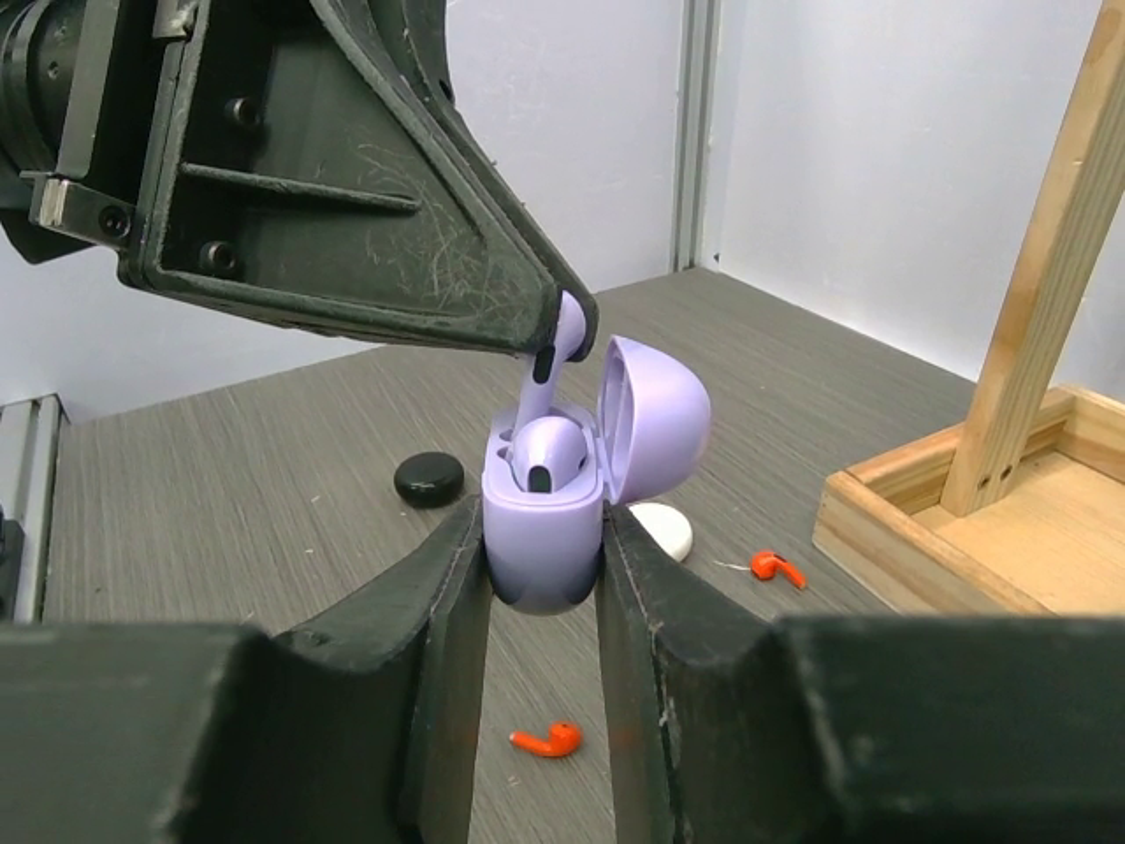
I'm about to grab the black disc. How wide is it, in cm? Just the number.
4.7
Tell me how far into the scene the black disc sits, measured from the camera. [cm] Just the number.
47.4
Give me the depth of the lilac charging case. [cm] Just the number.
10.7
